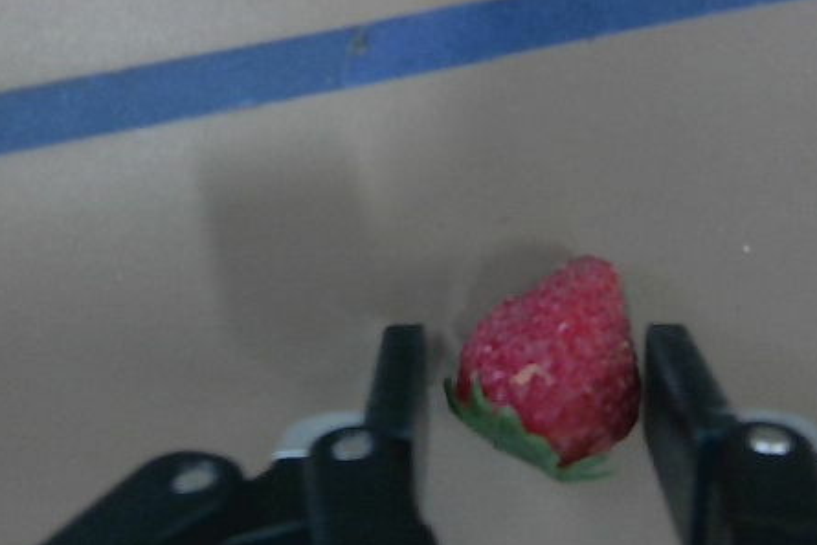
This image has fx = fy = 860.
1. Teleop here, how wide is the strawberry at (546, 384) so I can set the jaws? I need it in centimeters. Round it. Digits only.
3
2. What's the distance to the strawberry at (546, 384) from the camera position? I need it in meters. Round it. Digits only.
0.13
